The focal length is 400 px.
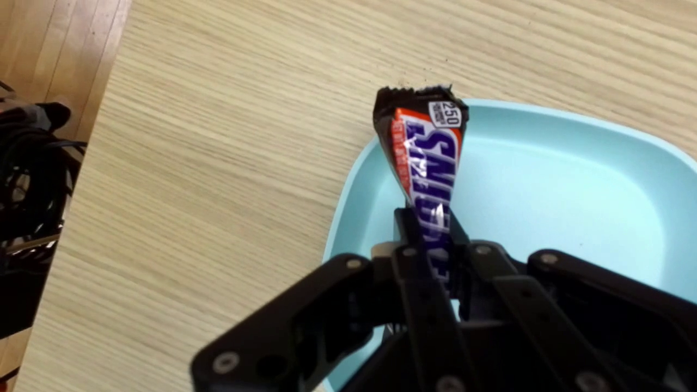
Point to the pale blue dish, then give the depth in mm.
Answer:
(561, 201), 214 mm

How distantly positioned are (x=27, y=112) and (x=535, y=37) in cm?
46.4

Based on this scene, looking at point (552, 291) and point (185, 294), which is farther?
point (185, 294)

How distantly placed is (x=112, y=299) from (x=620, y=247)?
29.7cm

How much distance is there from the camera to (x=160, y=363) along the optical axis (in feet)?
0.818

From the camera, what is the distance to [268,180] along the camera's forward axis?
235mm

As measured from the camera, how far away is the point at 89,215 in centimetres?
25.0

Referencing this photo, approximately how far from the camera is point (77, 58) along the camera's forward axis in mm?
1080

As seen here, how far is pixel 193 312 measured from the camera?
0.245m

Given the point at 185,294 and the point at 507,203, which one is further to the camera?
the point at 185,294

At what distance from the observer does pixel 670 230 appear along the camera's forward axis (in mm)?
204

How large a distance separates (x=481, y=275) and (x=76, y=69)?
51.04 inches

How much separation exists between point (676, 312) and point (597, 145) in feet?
0.434

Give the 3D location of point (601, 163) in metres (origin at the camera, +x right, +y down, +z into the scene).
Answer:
(0.132, -0.017, 0.210)

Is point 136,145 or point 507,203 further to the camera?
point 136,145

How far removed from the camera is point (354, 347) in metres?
0.121

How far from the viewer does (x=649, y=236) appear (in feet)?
0.684

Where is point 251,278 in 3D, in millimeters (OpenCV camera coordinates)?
(-60, 49, 239)
